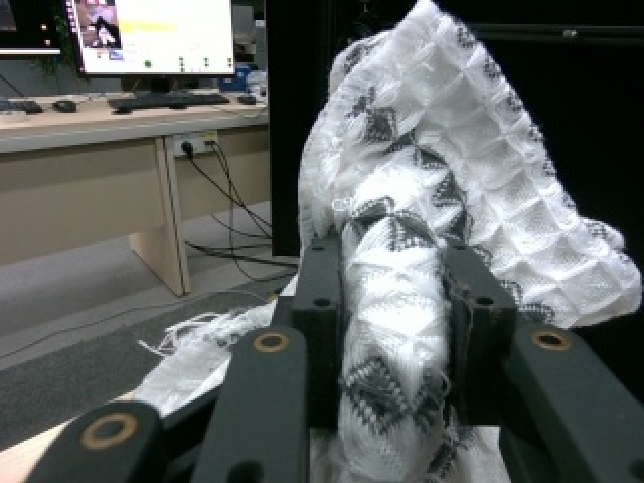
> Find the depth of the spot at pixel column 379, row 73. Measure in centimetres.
Maybe 11.5cm.
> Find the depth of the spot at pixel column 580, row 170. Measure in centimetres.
Maybe 96.8cm.
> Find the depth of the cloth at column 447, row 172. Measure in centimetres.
Maybe 11.8cm.
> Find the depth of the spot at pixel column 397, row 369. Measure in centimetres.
Maybe 7.3cm.
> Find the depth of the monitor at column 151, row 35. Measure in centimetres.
Maybe 171.6cm.
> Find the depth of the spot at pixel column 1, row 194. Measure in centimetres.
Maybe 132.7cm.
